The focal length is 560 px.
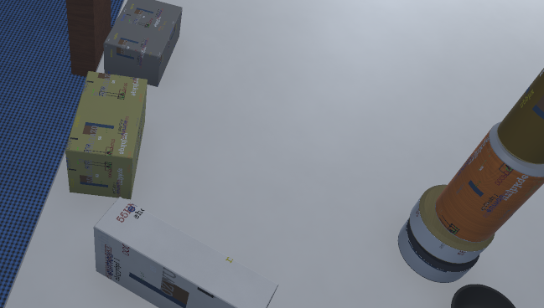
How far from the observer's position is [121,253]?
50.4 centimetres

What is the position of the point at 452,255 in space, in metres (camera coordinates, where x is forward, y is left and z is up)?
(0.603, -0.189, -0.107)

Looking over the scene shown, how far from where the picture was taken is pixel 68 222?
0.586 metres

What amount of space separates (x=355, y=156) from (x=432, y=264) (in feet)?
0.586

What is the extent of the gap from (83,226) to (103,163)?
74 millimetres

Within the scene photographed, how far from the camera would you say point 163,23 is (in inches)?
29.24

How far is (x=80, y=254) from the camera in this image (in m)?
0.567

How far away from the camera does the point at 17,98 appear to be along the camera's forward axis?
1.765m

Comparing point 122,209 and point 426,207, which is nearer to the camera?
point 122,209

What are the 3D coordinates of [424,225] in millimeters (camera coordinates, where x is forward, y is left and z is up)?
(606, -161, -76)

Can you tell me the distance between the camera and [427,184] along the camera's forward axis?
0.733 metres

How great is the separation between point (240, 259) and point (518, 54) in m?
0.634

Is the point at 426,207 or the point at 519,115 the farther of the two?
the point at 426,207

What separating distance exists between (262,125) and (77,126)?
0.249 m

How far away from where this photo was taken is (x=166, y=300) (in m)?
0.530

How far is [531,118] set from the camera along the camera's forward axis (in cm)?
48.0
